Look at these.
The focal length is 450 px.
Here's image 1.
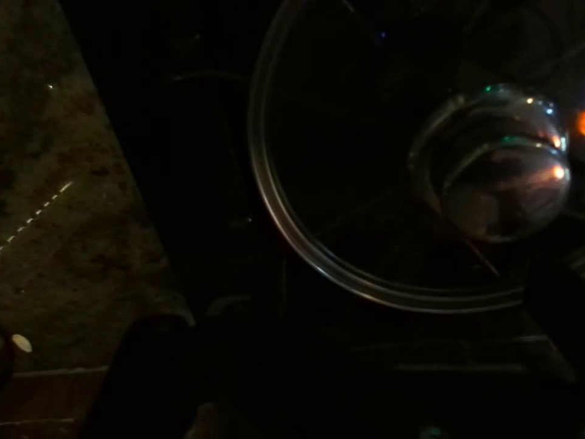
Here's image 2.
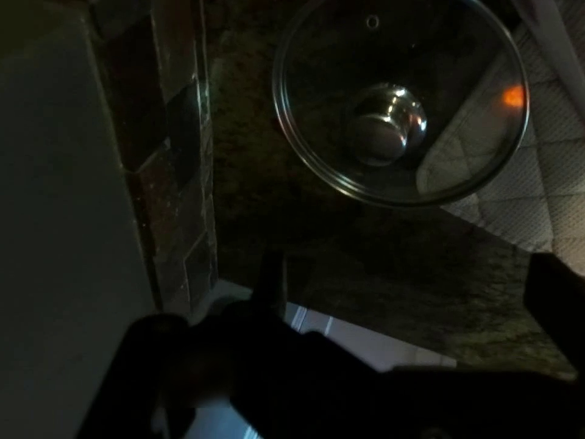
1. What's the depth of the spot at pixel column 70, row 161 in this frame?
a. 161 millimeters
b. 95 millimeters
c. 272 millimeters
c
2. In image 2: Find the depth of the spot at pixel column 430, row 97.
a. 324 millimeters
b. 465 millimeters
a
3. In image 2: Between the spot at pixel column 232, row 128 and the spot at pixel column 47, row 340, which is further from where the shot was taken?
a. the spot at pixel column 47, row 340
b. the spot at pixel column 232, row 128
b
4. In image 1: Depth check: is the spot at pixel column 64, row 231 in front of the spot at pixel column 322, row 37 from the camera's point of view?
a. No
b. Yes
a
